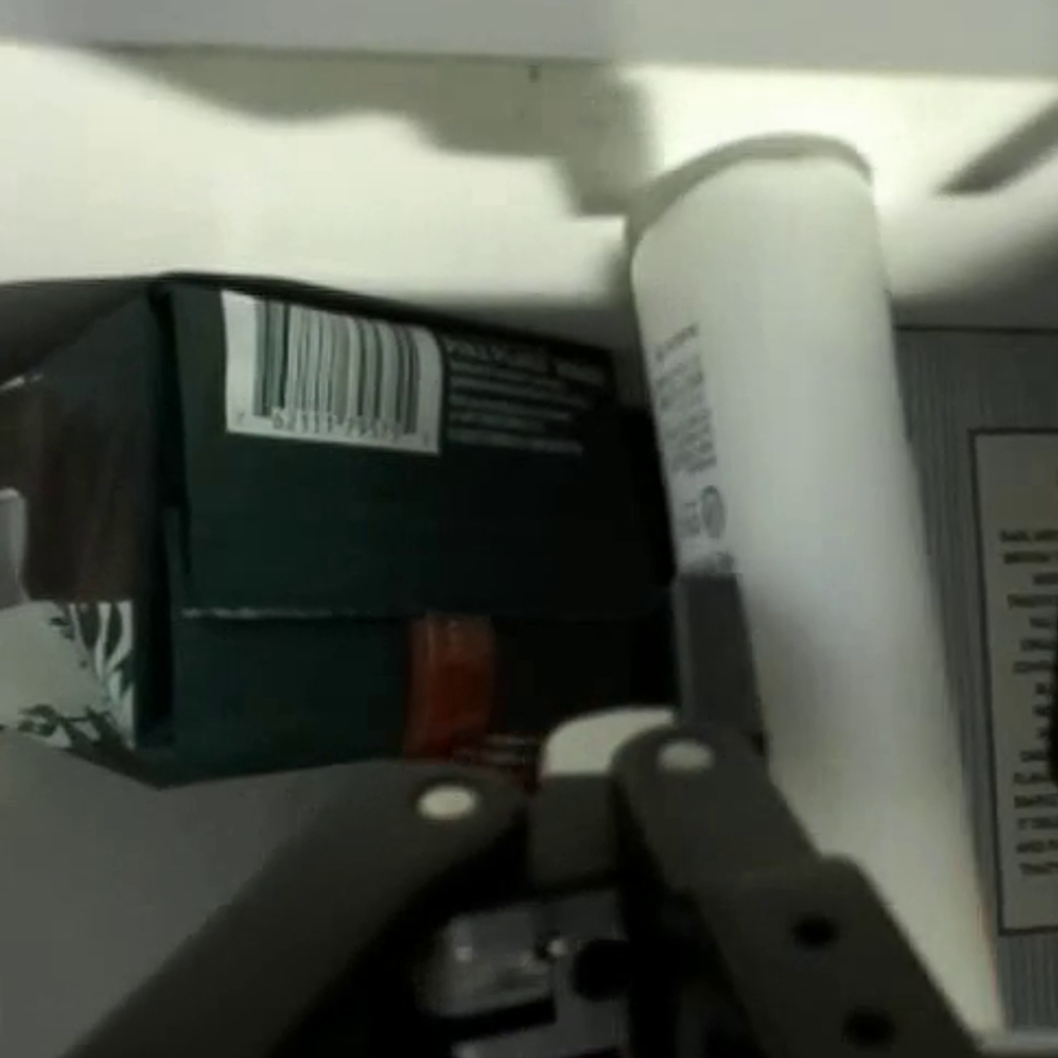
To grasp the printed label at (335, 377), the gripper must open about 1.8 cm.
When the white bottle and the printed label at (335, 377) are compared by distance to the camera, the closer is the white bottle.
